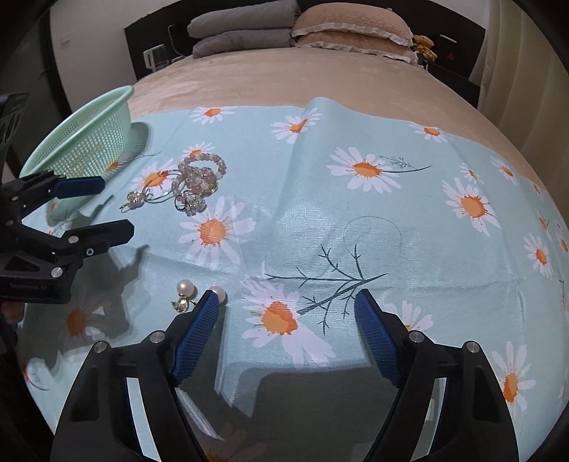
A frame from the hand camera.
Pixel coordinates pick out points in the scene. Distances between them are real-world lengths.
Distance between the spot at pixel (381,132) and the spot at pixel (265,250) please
approximately 18.4 cm
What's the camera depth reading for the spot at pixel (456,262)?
approximately 11.5 cm
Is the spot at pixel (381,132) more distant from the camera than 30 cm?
no
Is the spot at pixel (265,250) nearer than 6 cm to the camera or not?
no
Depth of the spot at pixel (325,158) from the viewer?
approximately 17.0 cm
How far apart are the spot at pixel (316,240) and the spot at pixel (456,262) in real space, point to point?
approximately 10.2 cm
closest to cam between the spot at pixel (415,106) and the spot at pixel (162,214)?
the spot at pixel (162,214)
